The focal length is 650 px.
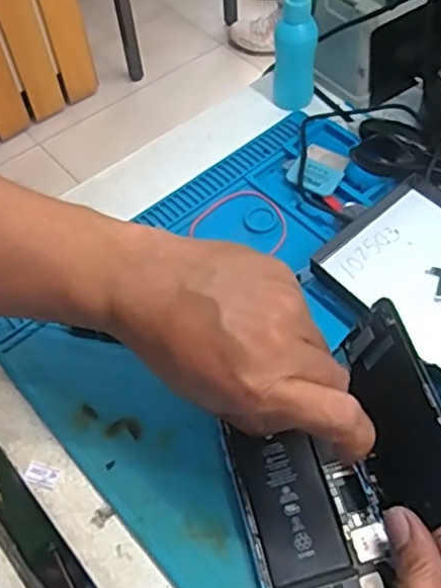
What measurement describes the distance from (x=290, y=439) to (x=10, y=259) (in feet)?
0.613

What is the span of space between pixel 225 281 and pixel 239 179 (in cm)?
20.6

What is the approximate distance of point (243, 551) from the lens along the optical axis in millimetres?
356

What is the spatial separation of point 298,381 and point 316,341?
0.094ft

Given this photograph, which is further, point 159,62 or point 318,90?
point 159,62

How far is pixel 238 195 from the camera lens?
0.501 metres

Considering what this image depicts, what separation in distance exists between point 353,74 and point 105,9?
5.570ft

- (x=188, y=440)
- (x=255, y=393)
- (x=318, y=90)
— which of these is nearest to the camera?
(x=255, y=393)

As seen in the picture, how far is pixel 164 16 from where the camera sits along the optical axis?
6.594ft

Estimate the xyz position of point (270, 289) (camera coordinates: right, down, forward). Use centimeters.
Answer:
(2.5, -0.2, 31.8)

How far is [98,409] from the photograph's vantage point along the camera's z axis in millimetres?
409

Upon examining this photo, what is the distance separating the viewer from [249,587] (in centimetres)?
34.6

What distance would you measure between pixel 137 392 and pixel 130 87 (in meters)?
1.492

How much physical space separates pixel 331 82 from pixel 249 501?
36.4cm

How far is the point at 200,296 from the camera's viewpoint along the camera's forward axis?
321 mm

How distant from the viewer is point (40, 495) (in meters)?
0.386

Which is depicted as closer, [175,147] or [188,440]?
[188,440]

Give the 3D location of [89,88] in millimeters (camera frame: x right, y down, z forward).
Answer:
(-345, -542, 1712)

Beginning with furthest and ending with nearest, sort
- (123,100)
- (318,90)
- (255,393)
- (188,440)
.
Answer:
(123,100) → (318,90) → (188,440) → (255,393)

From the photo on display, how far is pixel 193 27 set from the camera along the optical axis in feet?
6.200

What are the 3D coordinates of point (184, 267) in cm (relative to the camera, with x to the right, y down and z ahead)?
(-1.8, -1.4, 33.2)

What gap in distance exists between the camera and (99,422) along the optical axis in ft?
1.325

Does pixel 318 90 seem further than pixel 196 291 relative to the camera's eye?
Yes
